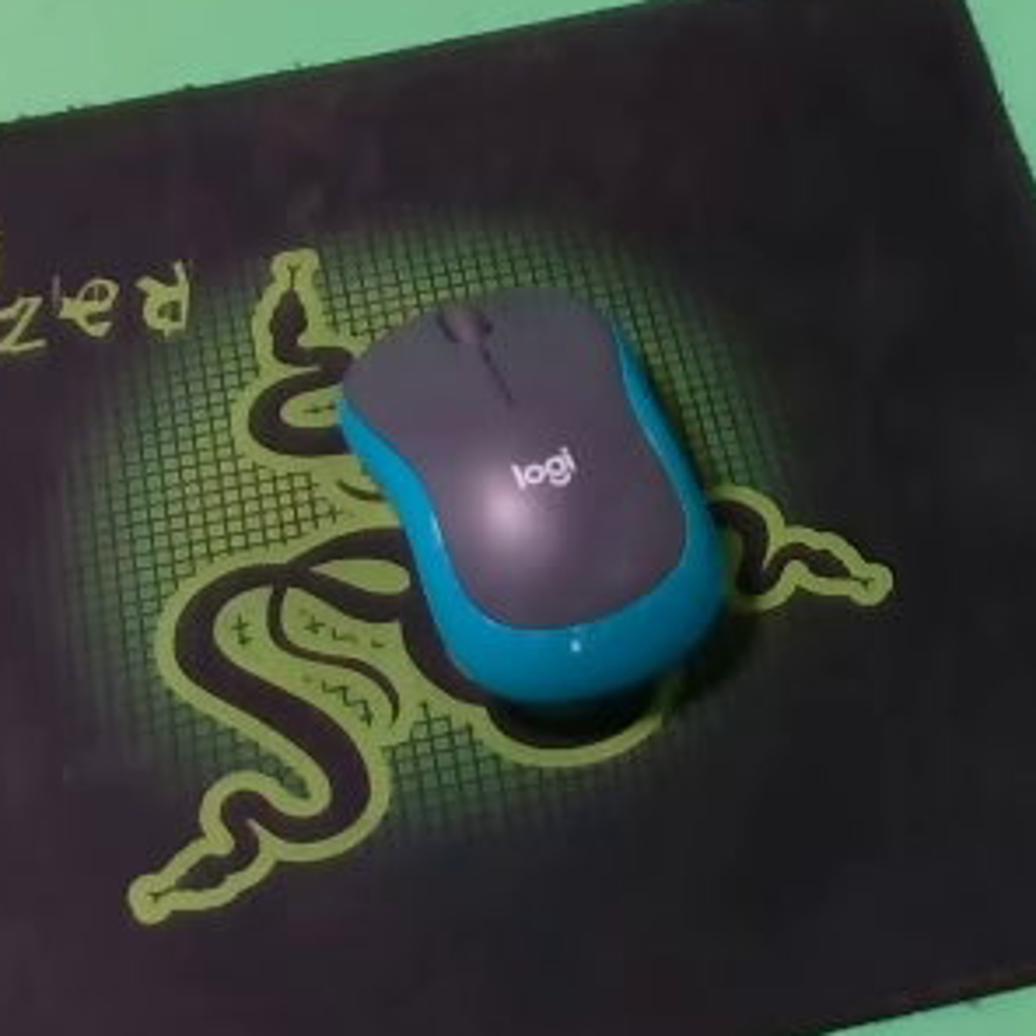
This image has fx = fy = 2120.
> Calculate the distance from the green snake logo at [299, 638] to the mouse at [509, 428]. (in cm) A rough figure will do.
6 centimetres
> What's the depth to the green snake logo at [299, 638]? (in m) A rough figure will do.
0.39 metres
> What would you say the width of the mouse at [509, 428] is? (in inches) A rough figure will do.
2 inches
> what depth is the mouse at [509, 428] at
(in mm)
371 millimetres
